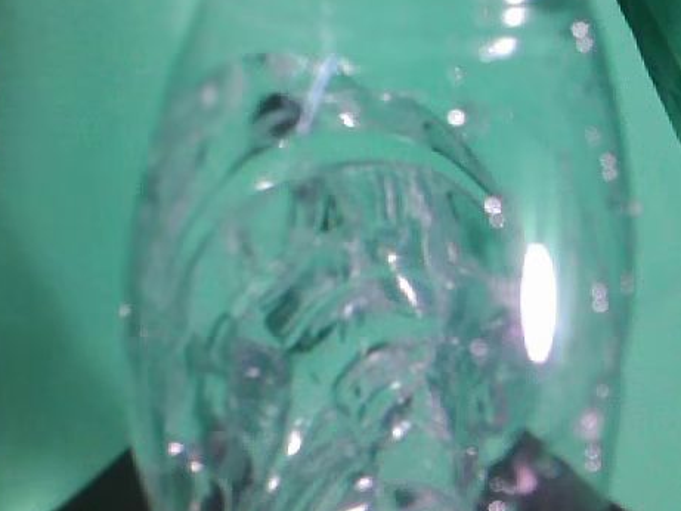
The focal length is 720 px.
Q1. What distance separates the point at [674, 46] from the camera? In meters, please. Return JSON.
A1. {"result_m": 0.375}

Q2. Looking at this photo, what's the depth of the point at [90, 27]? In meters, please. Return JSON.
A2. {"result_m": 0.216}

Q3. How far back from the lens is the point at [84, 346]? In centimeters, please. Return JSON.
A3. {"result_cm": 19.3}

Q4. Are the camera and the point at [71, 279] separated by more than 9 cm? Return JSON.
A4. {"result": true}

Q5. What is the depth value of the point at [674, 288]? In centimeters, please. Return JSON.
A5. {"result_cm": 33.3}

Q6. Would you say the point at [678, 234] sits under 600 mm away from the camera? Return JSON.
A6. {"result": true}

